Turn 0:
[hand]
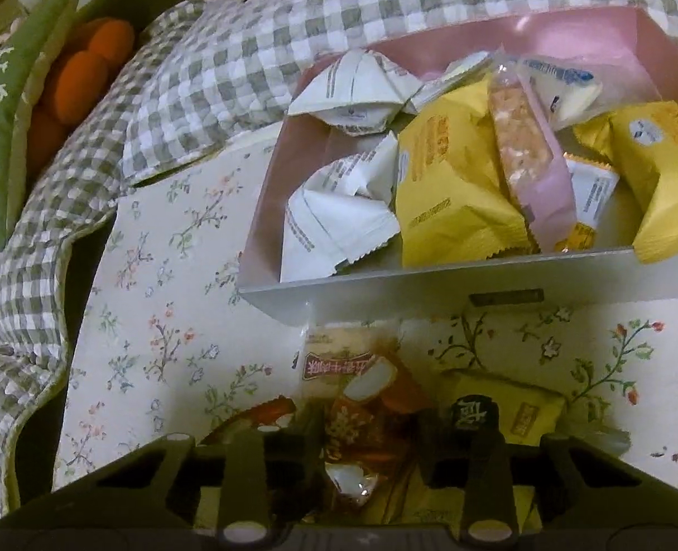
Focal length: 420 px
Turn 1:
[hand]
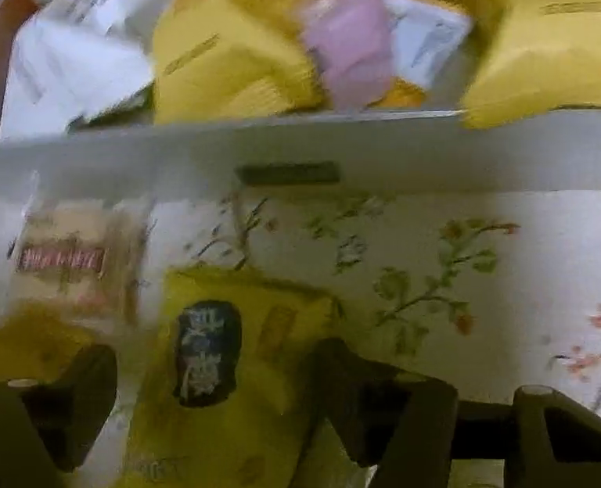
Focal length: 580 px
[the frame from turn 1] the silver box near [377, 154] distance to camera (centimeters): 16.5
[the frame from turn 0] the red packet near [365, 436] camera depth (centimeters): 12.5
